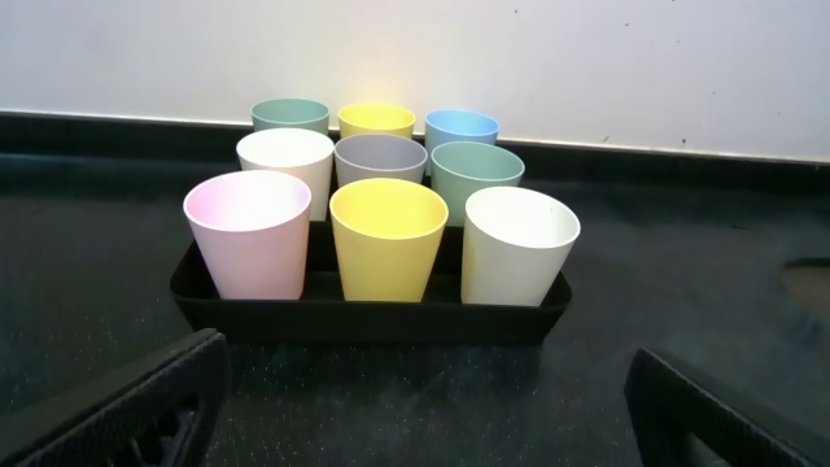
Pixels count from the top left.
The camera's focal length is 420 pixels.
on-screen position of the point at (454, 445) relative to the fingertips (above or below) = Below.
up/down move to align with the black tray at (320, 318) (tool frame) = 0.092 m down.
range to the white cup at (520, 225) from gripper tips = 0.230 m.
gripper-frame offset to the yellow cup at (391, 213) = 0.024 m to the left, then 0.047 m down, then 0.204 m forward.
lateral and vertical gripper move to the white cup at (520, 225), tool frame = 0.070 m to the right, then 0.056 m down.
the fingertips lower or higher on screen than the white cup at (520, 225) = Lower.
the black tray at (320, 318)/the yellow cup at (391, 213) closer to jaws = The black tray.
